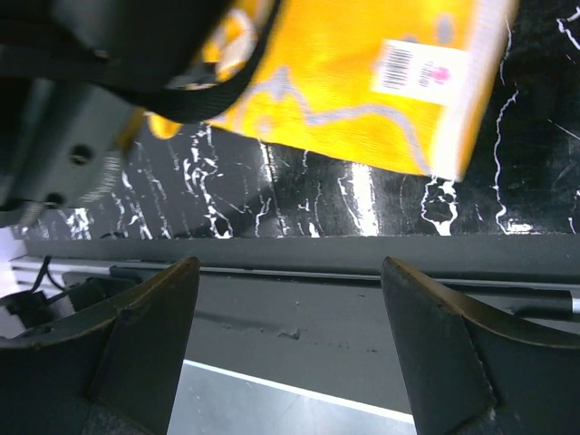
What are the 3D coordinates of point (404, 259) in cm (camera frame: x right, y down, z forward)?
(8.6, 3.0, 27.5)

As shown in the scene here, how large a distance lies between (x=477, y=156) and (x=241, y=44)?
0.626 feet

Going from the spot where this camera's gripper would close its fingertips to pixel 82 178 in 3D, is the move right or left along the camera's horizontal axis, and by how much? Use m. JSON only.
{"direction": "left", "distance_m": 0.069}

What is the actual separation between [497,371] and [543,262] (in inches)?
7.92

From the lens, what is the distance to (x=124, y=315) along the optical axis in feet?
0.29

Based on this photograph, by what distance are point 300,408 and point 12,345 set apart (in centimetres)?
36.8

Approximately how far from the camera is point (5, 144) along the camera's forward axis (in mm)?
98

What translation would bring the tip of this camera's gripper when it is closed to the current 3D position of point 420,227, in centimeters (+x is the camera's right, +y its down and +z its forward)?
(9.4, -1.5, 10.9)

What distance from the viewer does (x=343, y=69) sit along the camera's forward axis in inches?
9.47

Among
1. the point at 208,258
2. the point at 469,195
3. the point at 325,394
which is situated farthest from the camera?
the point at 208,258

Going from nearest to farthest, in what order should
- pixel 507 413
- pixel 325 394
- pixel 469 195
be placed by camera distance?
1. pixel 507 413
2. pixel 469 195
3. pixel 325 394

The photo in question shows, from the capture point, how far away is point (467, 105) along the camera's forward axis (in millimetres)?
214

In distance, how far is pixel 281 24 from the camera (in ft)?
0.84

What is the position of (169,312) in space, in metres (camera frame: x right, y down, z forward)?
(-0.040, 0.029, 0.115)

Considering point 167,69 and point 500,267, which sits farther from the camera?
point 500,267

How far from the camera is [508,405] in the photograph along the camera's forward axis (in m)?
0.06

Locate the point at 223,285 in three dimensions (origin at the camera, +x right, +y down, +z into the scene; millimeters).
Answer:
(-76, 68, 382)

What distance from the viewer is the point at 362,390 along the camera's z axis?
1.059 feet

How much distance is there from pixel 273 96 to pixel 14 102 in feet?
0.67

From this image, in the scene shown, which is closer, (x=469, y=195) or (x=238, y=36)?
(x=469, y=195)

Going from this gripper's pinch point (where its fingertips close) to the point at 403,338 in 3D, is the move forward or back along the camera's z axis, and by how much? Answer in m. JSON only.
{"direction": "back", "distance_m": 0.027}

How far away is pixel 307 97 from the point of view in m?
0.26

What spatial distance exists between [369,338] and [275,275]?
10.5cm

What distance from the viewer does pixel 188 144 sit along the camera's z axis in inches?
13.86

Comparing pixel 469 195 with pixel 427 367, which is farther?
pixel 469 195

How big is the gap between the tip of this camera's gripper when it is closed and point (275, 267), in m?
0.20

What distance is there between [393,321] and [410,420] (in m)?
0.23
